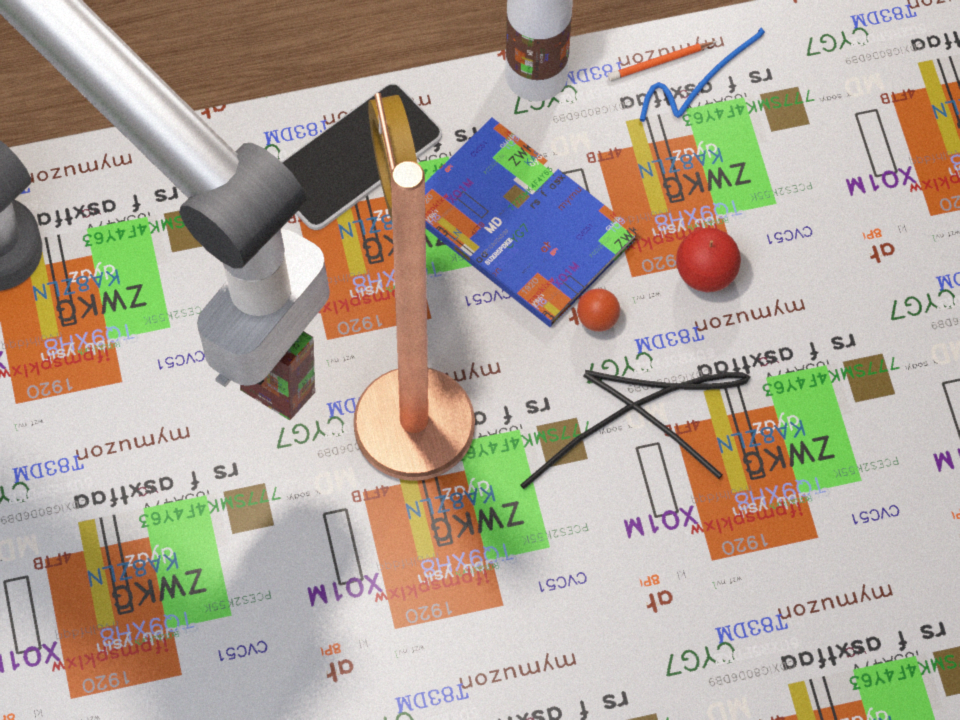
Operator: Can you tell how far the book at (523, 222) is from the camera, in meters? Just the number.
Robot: 2.9
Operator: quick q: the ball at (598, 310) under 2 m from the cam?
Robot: No
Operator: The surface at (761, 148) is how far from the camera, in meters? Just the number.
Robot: 3.0
